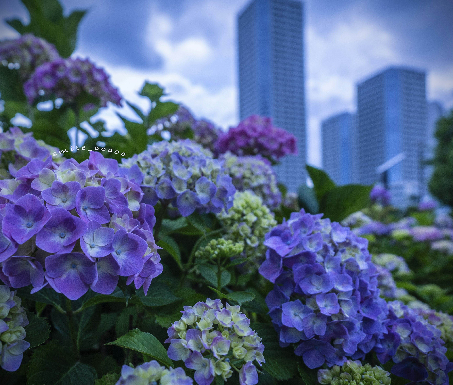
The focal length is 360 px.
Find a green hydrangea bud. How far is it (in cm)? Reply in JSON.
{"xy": [248, 222], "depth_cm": 52.2}
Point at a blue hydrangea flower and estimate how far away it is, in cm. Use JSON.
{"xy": [184, 177], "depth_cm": 44.6}
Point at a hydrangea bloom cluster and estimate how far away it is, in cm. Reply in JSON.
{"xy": [322, 290], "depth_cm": 39.9}
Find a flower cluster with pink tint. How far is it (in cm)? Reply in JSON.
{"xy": [70, 82], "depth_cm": 69.0}
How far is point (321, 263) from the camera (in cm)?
42.5
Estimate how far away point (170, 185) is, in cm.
43.9
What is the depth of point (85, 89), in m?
0.701
